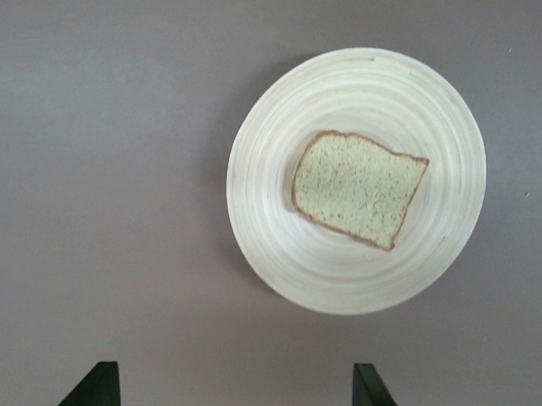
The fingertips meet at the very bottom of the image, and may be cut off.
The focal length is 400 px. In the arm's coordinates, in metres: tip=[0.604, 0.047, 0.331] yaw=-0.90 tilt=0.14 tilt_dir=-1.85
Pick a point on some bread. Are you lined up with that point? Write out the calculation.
Bread: at (354, 186)
Spot straight below the gripper: (230, 233)
Error right in the image: about 0.144 m
Error up in the image: about 0.058 m
Image right, in the arm's axes = (cos(yaw), sin(yaw)) = (cos(-0.90), sin(-0.90)) = (0.622, -0.783)
Image up, in the arm's axes = (-sin(yaw), cos(yaw)) = (0.783, 0.622)
Move = error right * image right + error up * image up = 0.144 * (0.622, -0.783) + 0.058 * (0.783, 0.622) = (0.135, -0.077) m
Target = tip + move = (0.604, 0.047) + (0.135, -0.077) = (0.739, -0.030) m
Length of the move = sqrt(0.135^2 + (-0.077)^2) = 0.155 m
Lined up (within 0.02 m)? 0.155 >= 0.02, so no
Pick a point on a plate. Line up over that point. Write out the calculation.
Plate: at (376, 93)
Spot straight below the gripper: (230, 233)
Error right in the image: about 0.169 m
Error up in the image: about 0.161 m
Image right, in the arm's axes = (cos(yaw), sin(yaw)) = (cos(-0.90), sin(-0.90)) = (0.622, -0.783)
Image up, in the arm's axes = (-sin(yaw), cos(yaw)) = (0.783, 0.622)
Move = error right * image right + error up * image up = 0.169 * (0.622, -0.783) + 0.161 * (0.783, 0.622) = (0.231, -0.032) m
Target = tip + move = (0.604, 0.047) + (0.231, -0.032) = (0.835, 0.015) m
Length of the move = sqrt(0.231^2 + (-0.032)^2) = 0.233 m
Already lined up (within 0.02 m)? 0.233 >= 0.02, so no
